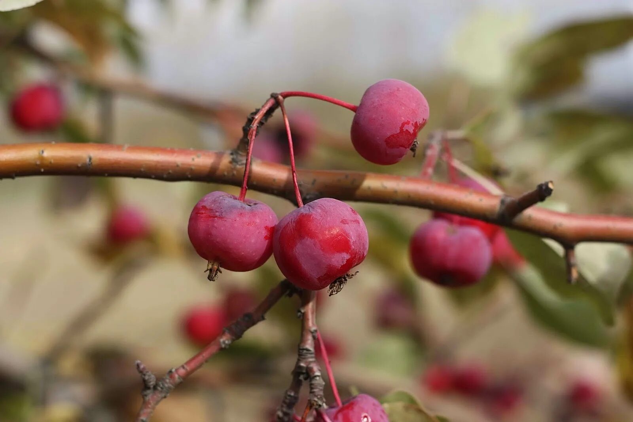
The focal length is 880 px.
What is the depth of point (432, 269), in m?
0.271
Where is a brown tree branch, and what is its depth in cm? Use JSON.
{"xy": [202, 356], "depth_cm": 21.8}
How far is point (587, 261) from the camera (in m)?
0.277
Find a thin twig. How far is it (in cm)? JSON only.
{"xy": [304, 364], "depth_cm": 21.6}
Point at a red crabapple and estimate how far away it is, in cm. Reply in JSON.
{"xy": [319, 243], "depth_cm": 20.0}
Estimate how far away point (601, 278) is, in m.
0.273
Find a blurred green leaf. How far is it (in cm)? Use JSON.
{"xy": [559, 273], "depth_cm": 27.5}
